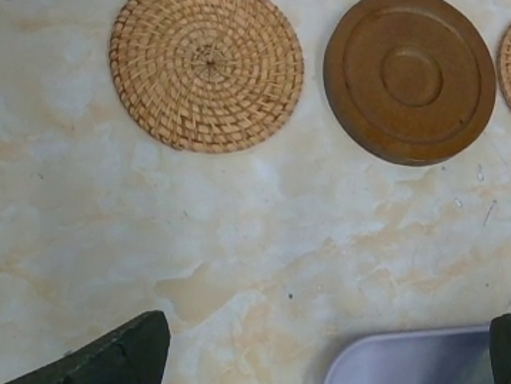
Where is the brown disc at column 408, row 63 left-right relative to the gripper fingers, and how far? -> Right: 4.7 centimeters.
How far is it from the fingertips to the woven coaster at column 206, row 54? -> About 21.9 centimeters.
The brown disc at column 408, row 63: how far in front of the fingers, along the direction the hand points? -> About 22.6 centimeters.
